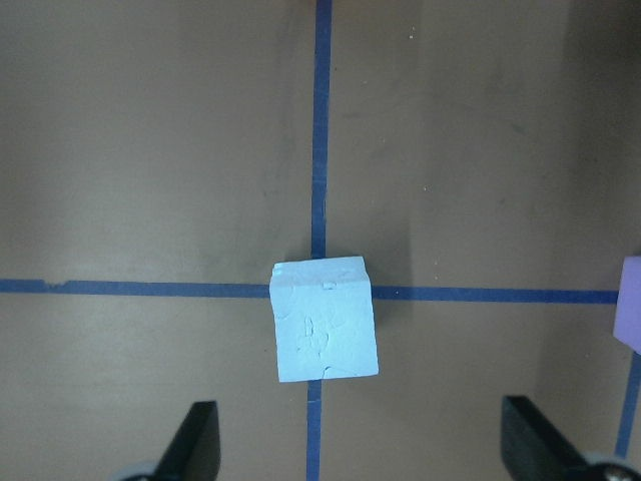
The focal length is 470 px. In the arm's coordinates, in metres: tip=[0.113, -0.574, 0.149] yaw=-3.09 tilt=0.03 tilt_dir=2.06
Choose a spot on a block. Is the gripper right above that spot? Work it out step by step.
Block: pixel (322, 298)
Going straight down, the gripper lands at: (341, 316)
Gap right in the image ≈ -0.010 m
Gap up in the image ≈ 0.012 m
Image right, in the arm's axes = (cos(yaw), sin(yaw)) = (cos(-3.09), sin(-3.09)) = (-0.999, -0.052)
Image up, in the arm's axes = (-sin(yaw), cos(yaw)) = (0.052, -0.999)
Move = gap right × image right + gap up × image up = -0.010 × (-0.999, -0.052) + 0.012 × (0.052, -0.999) = (0.011, -0.011) m
Target = tip + move = (0.113, -0.574) + (0.011, -0.011) = (0.124, -0.585) m
Length of the move = √(0.011² + (-0.011)²) = 0.016 m
Lined up (within 0.02 m)? 0.016 < 0.02, so yes
